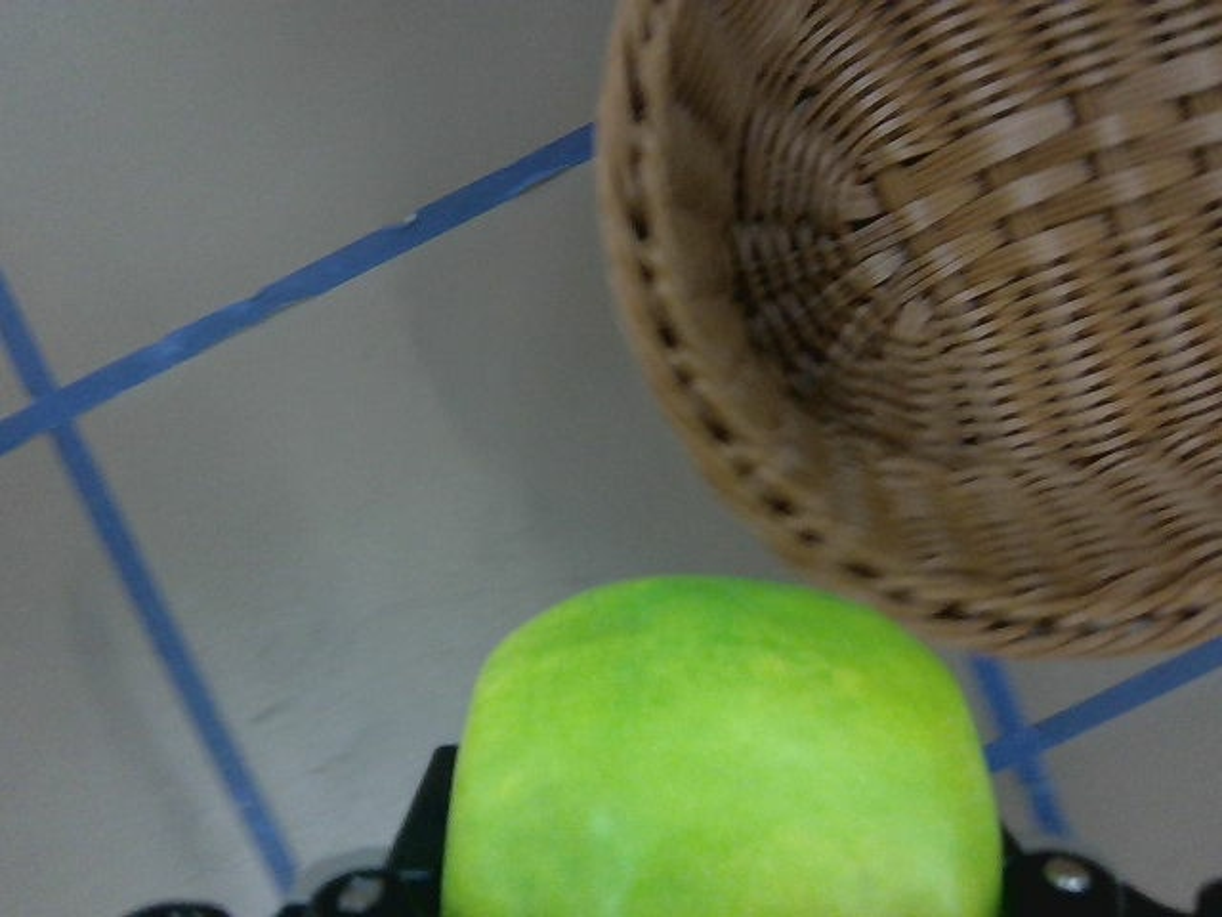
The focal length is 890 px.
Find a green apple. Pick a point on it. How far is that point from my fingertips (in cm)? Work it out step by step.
Where the fingertips would meet: at (680, 778), depth ≈ 16.0 cm
Green apple: at (694, 746), depth ≈ 10.8 cm
Ahead = object depth − fingertip depth = 10.8 − 16.0 = -5.2 cm
Right of the fingertips ≈ -0.2 cm
Down from the fingertips ≈ -2.3 cm
Straight-line distance = √(ahead² + right² + down²) = √((-5.2)² + (-0.2)² + (-2.3)²) = 5.7 cm
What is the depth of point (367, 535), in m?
0.28
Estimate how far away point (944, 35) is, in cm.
26.7
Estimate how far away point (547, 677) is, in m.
0.12
